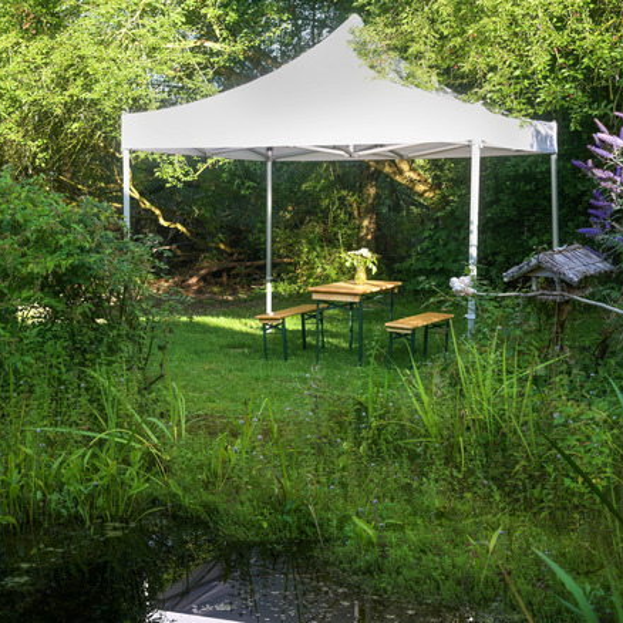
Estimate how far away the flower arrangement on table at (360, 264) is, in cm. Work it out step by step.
Endpoints: (361, 248), (361, 282)
Actual size ~ 28.6 cm
Size in pixels = 282 - 248 = 34 px
Focal length ~ 870 px
Depth = focal length * actual size / size in pixels = 870 * 28.6 / 34 = 731.8 cm
